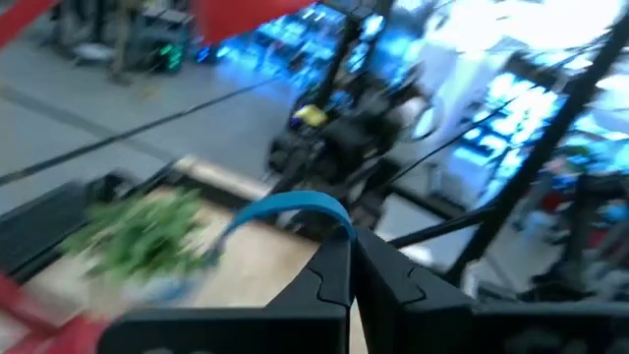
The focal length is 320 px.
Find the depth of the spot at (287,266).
About 63.3 cm.
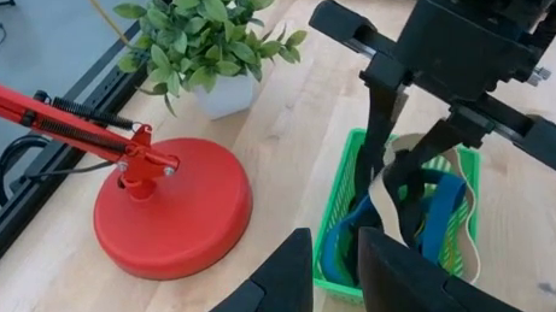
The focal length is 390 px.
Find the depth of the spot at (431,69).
About 20.8 cm.
